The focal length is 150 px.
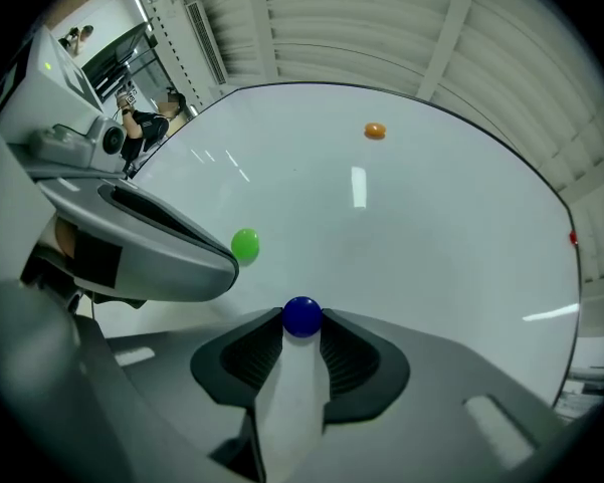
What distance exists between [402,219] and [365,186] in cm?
4.9

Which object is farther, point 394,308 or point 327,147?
point 327,147

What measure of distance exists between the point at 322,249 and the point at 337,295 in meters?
0.039

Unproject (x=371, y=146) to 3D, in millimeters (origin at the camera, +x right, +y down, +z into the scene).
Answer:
(88, -122, 164)

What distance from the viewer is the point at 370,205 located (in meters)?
0.132

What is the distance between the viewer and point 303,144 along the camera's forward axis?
18.9 cm

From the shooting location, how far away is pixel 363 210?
13.2 centimetres

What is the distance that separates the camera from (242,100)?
0.359 m

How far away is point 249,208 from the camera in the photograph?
16.2 centimetres

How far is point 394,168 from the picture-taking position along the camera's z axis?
14.4 centimetres

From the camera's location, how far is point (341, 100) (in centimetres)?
23.5

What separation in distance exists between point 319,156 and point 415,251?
0.490 ft

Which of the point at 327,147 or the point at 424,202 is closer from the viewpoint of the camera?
the point at 424,202

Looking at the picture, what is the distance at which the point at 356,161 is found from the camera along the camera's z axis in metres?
0.157

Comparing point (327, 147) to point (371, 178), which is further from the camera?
point (327, 147)

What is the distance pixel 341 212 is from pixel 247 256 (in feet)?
0.317

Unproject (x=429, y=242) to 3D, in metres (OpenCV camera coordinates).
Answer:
(0.110, 0.002, 0.109)
